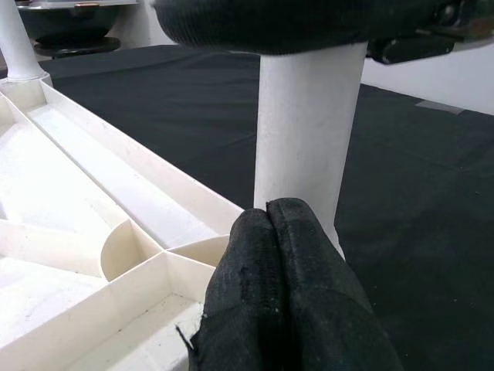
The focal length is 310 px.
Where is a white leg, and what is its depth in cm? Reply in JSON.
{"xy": [309, 89], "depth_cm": 9.2}
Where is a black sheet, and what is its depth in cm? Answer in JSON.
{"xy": [415, 216], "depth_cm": 23.1}
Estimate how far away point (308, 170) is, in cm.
10.4
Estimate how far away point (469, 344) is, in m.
0.148
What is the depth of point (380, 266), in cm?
18.8
